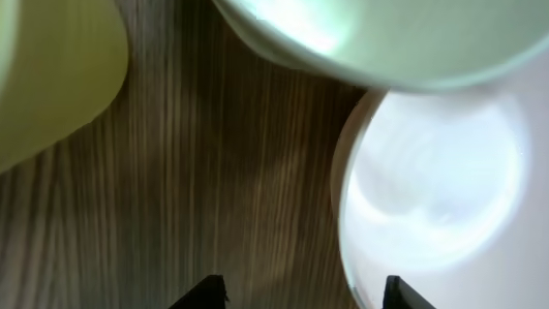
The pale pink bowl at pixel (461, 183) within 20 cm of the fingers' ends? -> Yep
